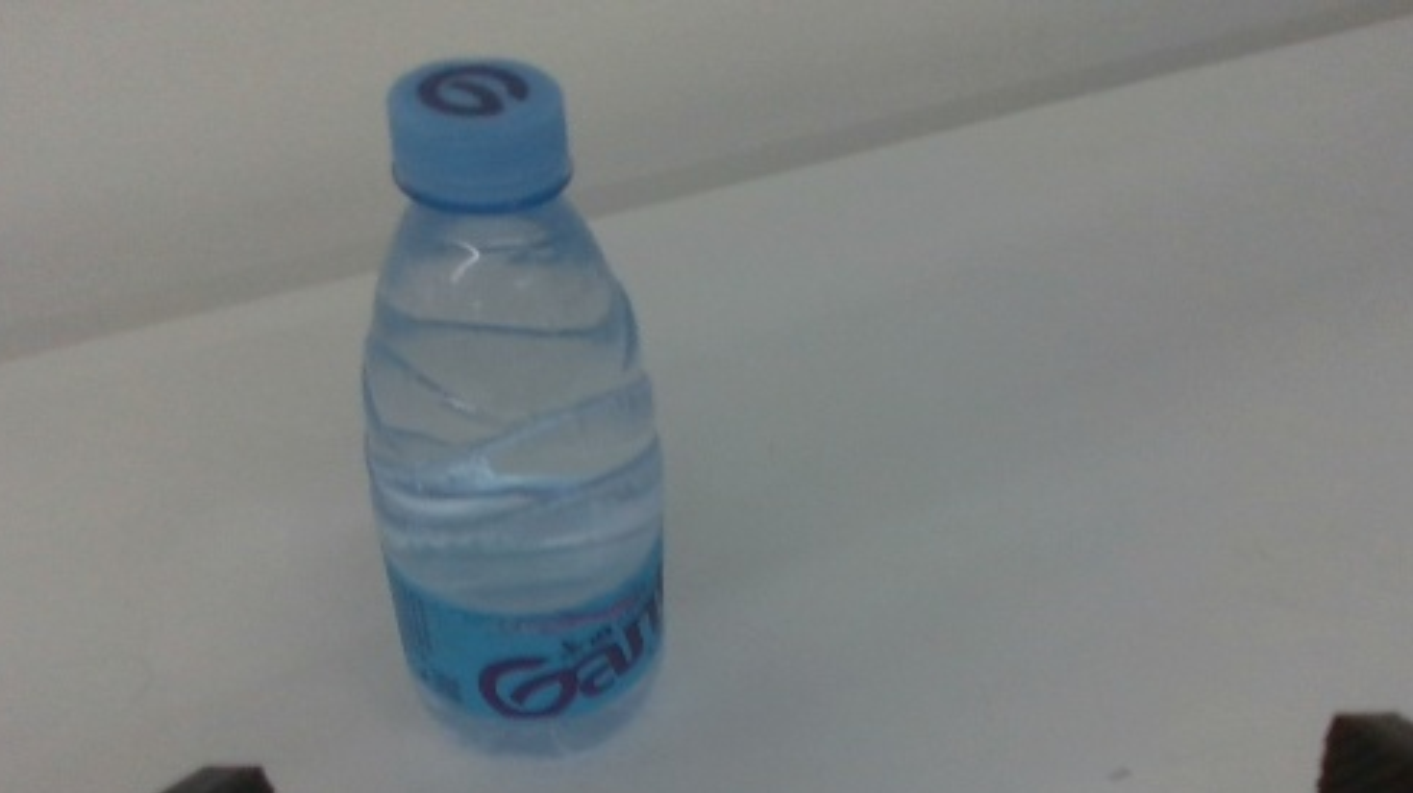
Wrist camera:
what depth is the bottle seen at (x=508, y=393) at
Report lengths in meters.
0.256
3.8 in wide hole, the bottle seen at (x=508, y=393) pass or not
Yes.
